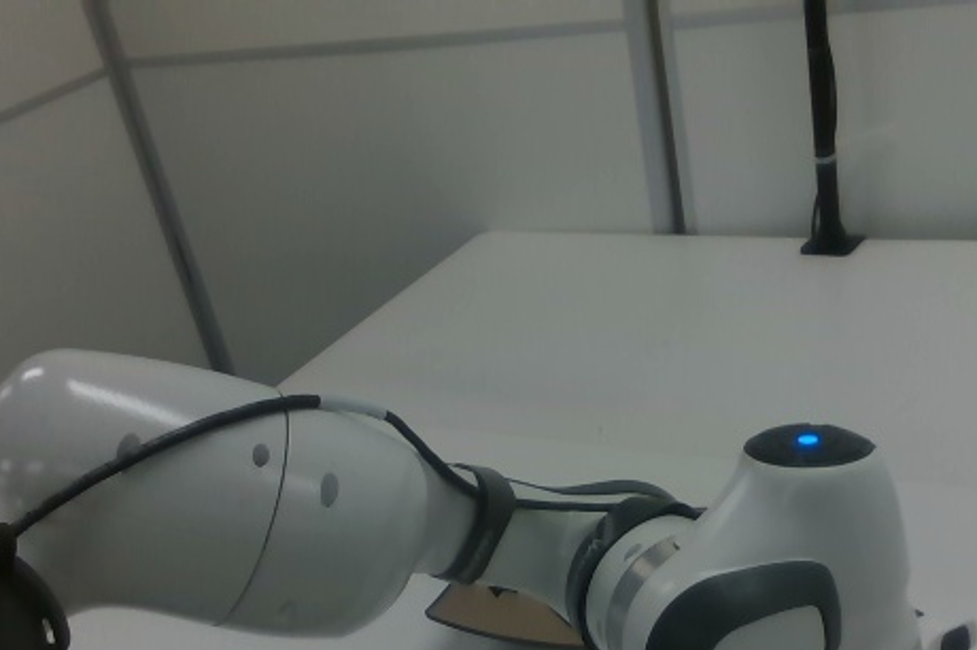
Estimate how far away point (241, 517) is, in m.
0.53
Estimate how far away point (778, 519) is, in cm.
66.6
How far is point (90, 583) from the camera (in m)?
0.52
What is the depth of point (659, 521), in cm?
71.5
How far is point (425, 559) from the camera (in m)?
0.69
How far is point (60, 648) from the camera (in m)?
0.50
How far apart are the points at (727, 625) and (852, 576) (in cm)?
8.3
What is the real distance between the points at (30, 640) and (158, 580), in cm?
5.9
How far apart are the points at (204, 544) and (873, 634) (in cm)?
36.8
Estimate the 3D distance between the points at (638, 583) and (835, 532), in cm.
10.6
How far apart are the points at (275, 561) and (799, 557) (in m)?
0.28
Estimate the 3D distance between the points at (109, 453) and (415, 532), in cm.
13.8
